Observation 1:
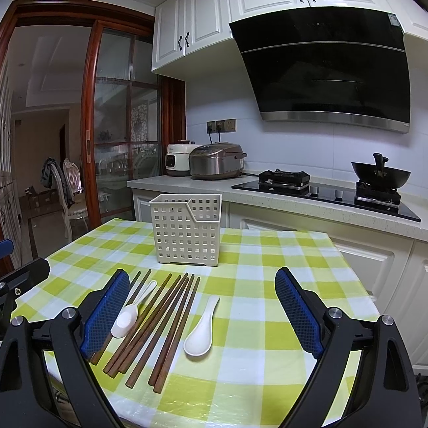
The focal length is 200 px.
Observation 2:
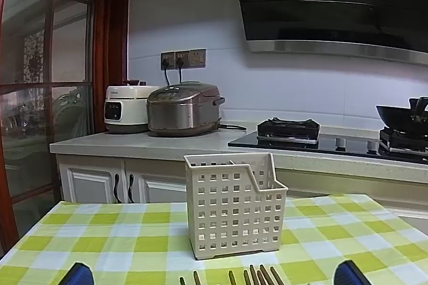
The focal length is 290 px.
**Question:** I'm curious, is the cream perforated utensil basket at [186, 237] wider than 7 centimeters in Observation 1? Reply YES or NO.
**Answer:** YES

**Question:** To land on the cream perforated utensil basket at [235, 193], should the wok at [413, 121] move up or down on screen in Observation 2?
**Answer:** down

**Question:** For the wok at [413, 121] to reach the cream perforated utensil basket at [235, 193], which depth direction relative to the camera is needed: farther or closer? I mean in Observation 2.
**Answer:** closer

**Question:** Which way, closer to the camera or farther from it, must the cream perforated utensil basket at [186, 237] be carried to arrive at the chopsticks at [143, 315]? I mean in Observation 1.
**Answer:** closer

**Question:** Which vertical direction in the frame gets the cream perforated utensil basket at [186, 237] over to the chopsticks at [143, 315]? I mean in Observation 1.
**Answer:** down

